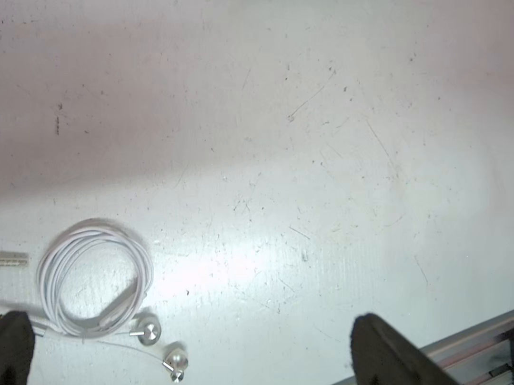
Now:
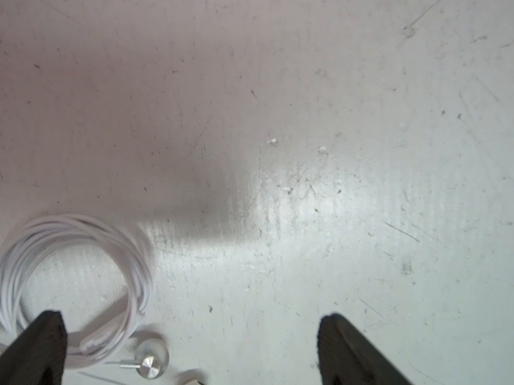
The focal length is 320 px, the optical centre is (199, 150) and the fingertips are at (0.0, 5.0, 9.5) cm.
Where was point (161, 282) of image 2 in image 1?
[156, 274]
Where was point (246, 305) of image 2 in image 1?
[211, 288]
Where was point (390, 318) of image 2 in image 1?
[299, 292]
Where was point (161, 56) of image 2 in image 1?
[160, 128]
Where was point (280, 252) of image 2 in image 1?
[231, 249]
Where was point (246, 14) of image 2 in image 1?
[207, 107]
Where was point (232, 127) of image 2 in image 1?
[201, 169]
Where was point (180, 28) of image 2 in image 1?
[171, 113]
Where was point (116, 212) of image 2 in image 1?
[129, 225]
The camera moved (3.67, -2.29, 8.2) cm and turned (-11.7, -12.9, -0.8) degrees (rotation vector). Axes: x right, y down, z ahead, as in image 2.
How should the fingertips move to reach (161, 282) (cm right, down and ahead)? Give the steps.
In image 1: (156, 274)
Lens distortion: small
Corrected for the turn = (156, 274) rotated by (11.7, 12.9, 0.8) degrees = (228, 203)
Disparity in y = 203 - 282 = -79 px
Pixels from centre = 203 - 150 = 53 px
Depth = (focal length * move down - pixels from centre * move ahead) / disparity = (320 * (-2.29) - 53 * 8.2) / (-79) = (-732.8 - 434.6) / (-79) = -1167.4 / (-79) = 14.8 cm
Right of the camera ≈ -1.8 cm
Down from the camera ≈ 5.7 cm
From the fingertips = (right, down, depth) - fingertips = (-1.8, 5.7, 14.8) - (0.0, 5.0, 9.5) = (-1.8, 0.7, 5.3) cm
If I closed now, would that point be between the fingertips? no
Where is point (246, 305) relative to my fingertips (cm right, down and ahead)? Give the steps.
In image 1: (211, 288)
Lens distortion: small
Corrected for the turn = (211, 288) rotated by (11.7, 12.9, 0.8) degrees = (281, 219)
Disparity in y = 219 - 305 = -86 px
Pixels from centre = 219 - 150 = 69 px
Depth = (focal length * move down - pixels from centre * move ahead) / disparity = (320 * (-2.29) - 69 * 8.2) / (-86) = (-732.8 - 565.8) / (-86) = -1298.6 / (-86) = 15.1 cm
Right of the camera ≈ 2.2 cm
Down from the camera ≈ 6.8 cm
From the fingertips = (right, down, depth) - fingertips = (2.2, 6.8, 15.1) - (0.0, 5.0, 9.5) = (2.2, 1.8, 5.6) cm
If I closed now, would that point be between the fingertips? no
